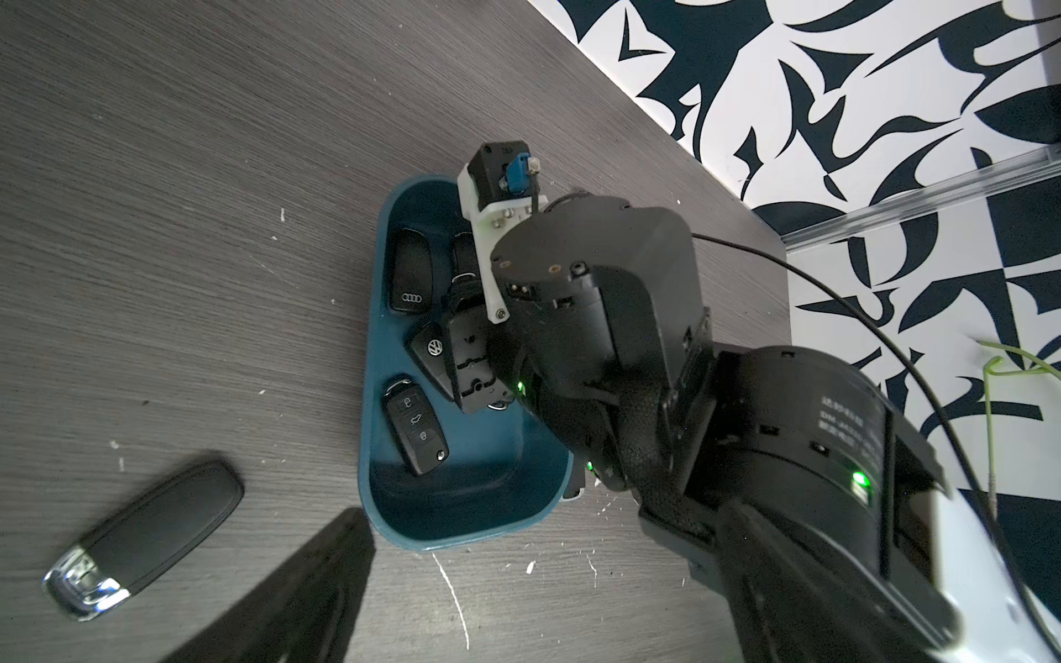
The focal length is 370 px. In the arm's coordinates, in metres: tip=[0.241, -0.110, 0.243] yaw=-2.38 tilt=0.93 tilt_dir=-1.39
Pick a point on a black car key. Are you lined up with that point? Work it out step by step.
Black car key: pixel (410, 415)
Going straight down, the gripper lands at: (355, 463)
Gap right in the picture: about 0.032 m
Gap up in the picture: about 0.033 m
Picture right, in the arm's axes = (cos(yaw), sin(yaw)) = (cos(-2.38), sin(-2.38)) = (-0.724, -0.690)
Picture up, in the arm's axes = (-sin(yaw), cos(yaw)) = (0.690, -0.724)
Move = gap right * picture right + gap up * picture up = 0.032 * (-0.724, -0.690) + 0.033 * (0.690, -0.724) = (0.000, -0.046) m
Target = tip + move = (0.241, -0.110) + (0.000, -0.046) = (0.241, -0.156) m
Distance to move = sqrt(0.000^2 + (-0.046)^2) = 0.046 m
Lined up (within 0.02 m)? 0.046 >= 0.02, so no
